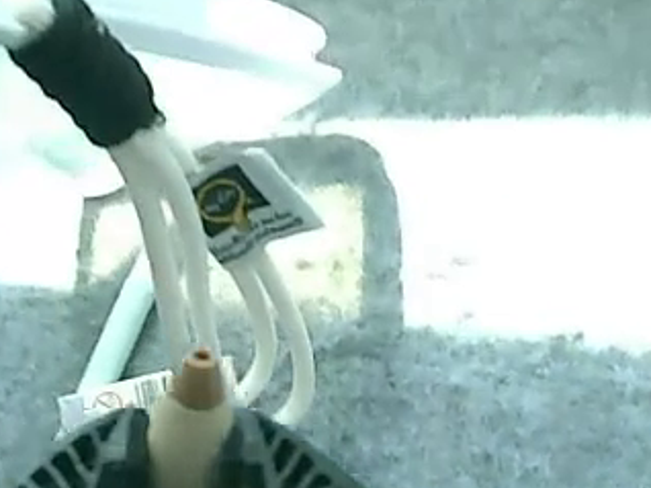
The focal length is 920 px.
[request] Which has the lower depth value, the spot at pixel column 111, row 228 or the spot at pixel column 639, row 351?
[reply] spot at pixel column 639, row 351
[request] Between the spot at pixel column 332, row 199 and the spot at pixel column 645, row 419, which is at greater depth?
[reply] spot at pixel column 332, row 199
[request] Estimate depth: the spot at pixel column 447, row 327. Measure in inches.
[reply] 11.9
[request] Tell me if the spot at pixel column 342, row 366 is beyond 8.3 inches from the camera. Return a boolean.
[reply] true
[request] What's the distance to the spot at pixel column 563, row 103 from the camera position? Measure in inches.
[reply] 12.9
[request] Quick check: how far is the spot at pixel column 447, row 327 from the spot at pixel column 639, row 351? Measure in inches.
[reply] 2.2
